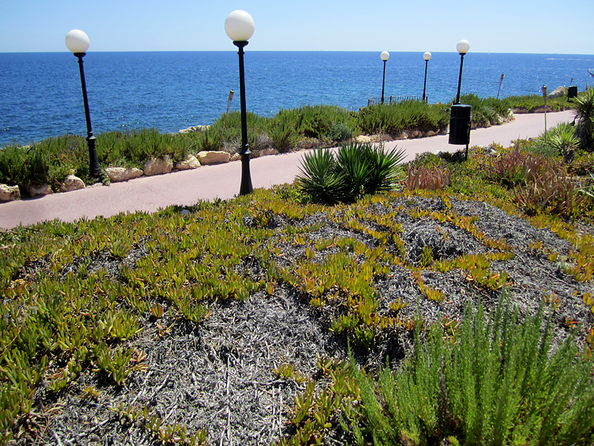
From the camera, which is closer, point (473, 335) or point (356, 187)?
point (473, 335)

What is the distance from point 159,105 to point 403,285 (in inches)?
1735

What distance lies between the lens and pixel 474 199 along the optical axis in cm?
558

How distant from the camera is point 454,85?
7425 cm

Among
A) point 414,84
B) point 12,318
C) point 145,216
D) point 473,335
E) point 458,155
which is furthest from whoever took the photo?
point 414,84

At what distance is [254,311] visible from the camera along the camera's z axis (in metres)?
3.15

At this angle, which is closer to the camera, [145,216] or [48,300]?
[48,300]

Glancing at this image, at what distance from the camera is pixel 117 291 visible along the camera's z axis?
10.4 feet

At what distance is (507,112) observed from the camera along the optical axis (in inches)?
750

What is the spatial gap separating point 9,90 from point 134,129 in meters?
60.2

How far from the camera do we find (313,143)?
12.5m

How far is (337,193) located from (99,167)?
611 cm

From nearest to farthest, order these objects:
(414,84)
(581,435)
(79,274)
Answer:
(581,435), (79,274), (414,84)

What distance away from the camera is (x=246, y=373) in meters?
2.66

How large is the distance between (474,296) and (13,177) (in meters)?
8.75

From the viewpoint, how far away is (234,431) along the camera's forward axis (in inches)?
89.4

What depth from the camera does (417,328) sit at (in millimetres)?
2354

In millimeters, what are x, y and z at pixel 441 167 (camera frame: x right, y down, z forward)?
(2840, -1098, 7582)

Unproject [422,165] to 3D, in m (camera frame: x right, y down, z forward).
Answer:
(2.30, -1.05, 7.05)

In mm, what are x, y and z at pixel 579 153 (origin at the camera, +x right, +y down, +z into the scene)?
(6393, -1571, 8726)

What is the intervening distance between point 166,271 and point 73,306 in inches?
30.7

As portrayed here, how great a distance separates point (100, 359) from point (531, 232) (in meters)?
4.48

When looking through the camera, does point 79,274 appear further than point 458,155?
No
